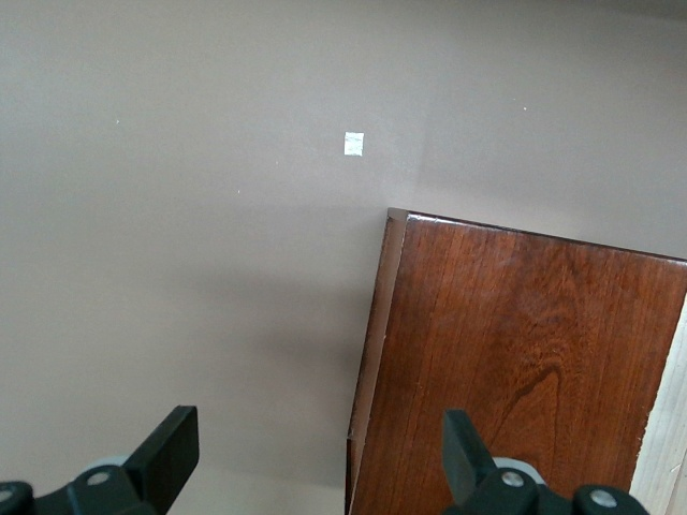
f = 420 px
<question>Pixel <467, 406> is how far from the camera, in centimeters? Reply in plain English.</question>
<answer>The depth of pixel <467, 406> is 37.9 cm.</answer>
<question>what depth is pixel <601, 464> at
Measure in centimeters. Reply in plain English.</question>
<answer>Looking through the camera, pixel <601, 464> is about 38.7 cm away.</answer>
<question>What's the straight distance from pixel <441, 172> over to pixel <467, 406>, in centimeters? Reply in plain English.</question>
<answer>Pixel <441, 172> and pixel <467, 406> sit about 30.9 cm from each other.</answer>
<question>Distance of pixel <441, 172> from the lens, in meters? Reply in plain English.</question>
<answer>The depth of pixel <441, 172> is 0.557 m.</answer>
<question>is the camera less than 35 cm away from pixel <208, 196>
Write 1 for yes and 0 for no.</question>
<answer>0</answer>
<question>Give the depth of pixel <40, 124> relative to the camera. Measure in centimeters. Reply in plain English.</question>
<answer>In camera coordinates, pixel <40, 124> has a depth of 54.9 cm.</answer>
